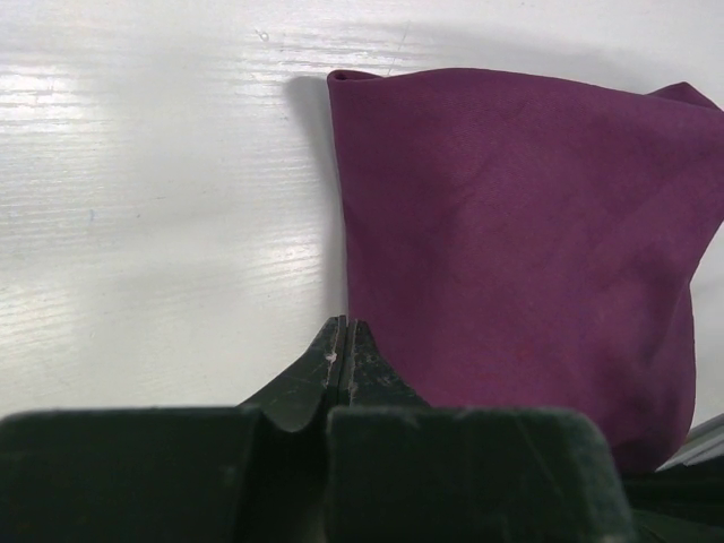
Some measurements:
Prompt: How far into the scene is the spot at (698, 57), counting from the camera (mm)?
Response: 300 mm

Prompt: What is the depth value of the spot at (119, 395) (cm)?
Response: 20.7 cm

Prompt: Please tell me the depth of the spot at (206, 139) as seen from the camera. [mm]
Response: 187 mm

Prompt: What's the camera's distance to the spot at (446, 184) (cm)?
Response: 18.2 cm

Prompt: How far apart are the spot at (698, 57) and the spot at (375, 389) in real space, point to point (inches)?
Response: 14.0 in

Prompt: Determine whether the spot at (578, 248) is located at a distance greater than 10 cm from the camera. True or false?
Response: true

